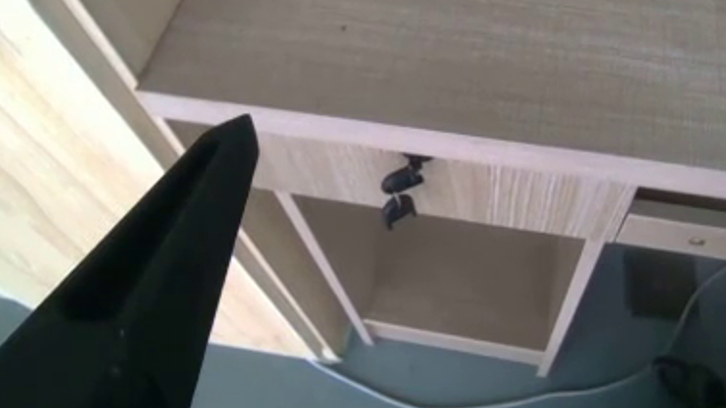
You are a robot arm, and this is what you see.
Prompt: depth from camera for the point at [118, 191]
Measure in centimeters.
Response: 48.5

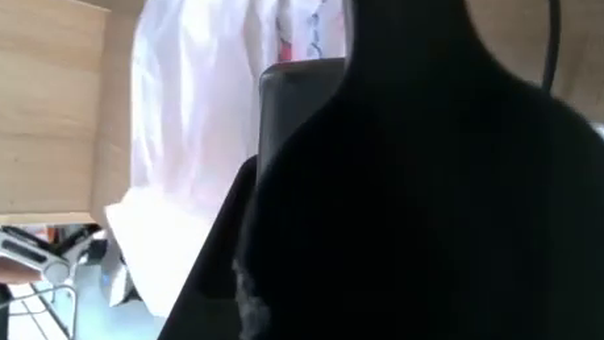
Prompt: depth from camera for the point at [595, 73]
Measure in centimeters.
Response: 21.9

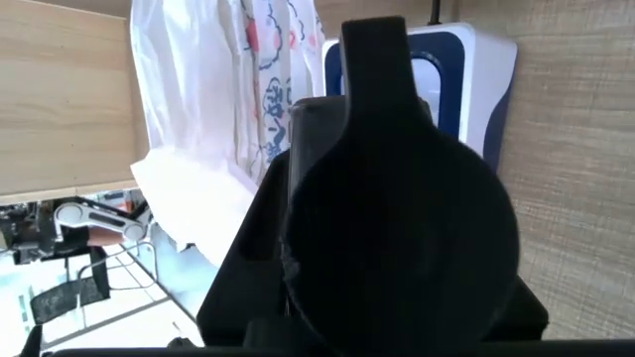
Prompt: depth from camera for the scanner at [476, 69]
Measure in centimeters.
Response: 16.2

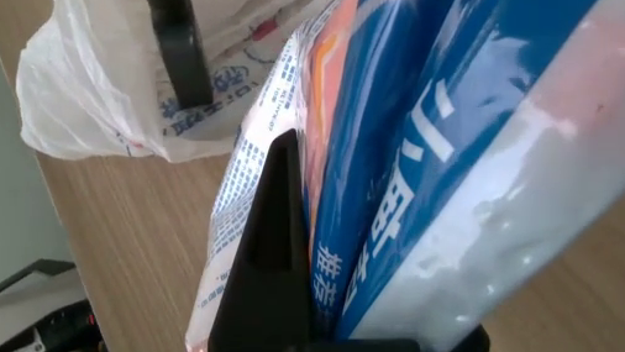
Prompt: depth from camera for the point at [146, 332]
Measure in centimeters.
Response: 30.8

